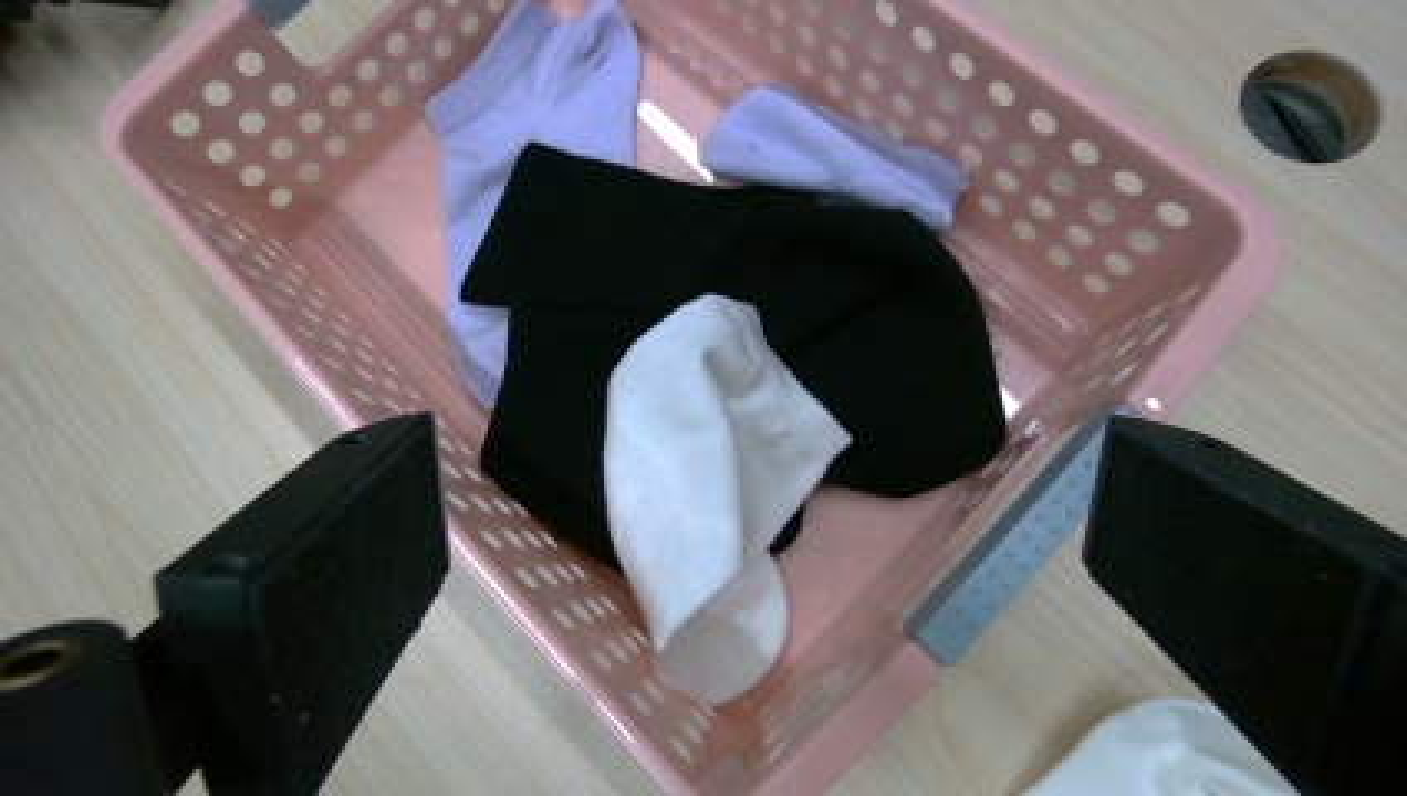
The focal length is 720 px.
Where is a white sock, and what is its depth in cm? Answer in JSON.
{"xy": [705, 462], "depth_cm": 21.7}
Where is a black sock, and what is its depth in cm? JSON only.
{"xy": [864, 313], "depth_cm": 26.2}
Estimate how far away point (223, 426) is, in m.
0.291
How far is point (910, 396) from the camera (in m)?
0.255
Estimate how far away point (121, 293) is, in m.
0.310
